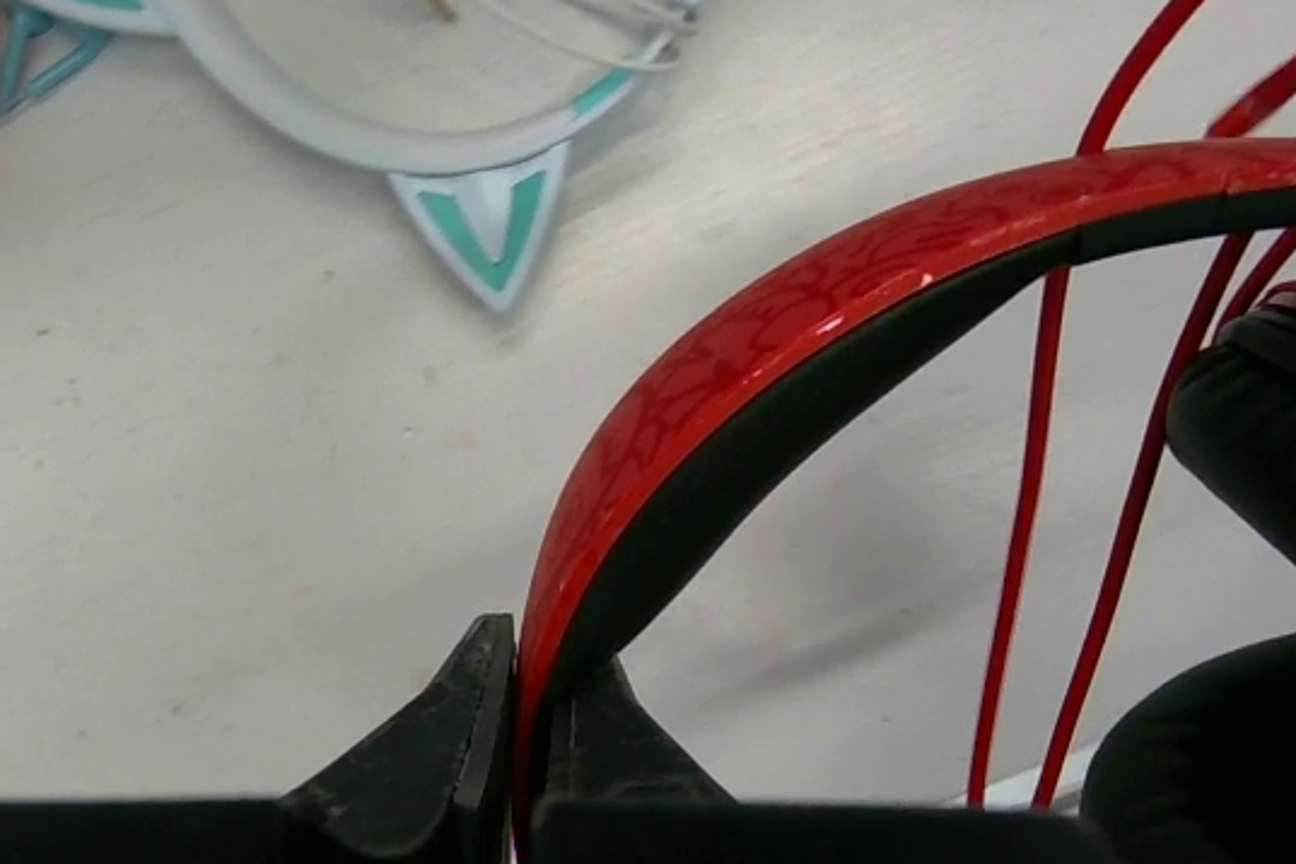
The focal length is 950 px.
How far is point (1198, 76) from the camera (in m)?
0.30
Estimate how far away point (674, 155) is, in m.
0.30
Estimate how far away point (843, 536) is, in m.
0.32
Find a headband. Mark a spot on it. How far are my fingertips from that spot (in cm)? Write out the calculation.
Where the fingertips would meet: pixel (546, 644), depth: about 14.9 cm
Headband: pixel (841, 312), depth: about 9.9 cm
Forward = object depth - fingertip depth = 9.9 - 14.9 = -5.0 cm
Right of the fingertips: about 3.3 cm
Down from the fingertips: about -4.0 cm
Straight-line distance = sqrt(forward^2 + right^2 + down^2) = sqrt((-5.0)^2 + 3.3^2 + (-4.0)^2) = 7.2 cm
